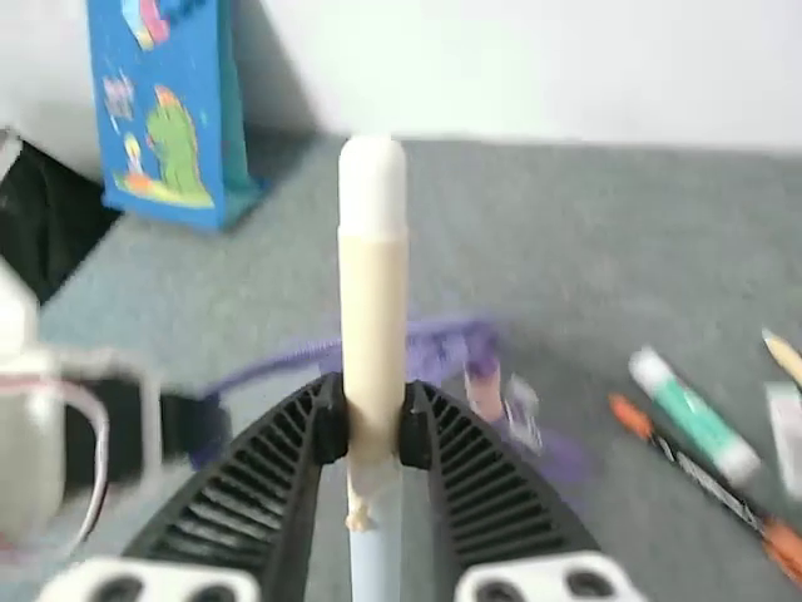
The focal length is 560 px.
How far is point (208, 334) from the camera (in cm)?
50.4
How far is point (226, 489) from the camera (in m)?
0.09
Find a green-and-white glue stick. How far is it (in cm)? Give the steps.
Position in the image: (731, 454)
Edges: (680, 427), (704, 402)
Size in pixels = sqrt((704 - 680)^2 + (427 - 402)^2) = 35 px
Actual size ≈ 2.0 cm
Distance = focal length * actual size / size in pixels = 560 * 2.0 / 35 = 32.0 cm
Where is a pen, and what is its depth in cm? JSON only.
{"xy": [781, 542], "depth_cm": 28.2}
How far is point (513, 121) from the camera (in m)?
0.52
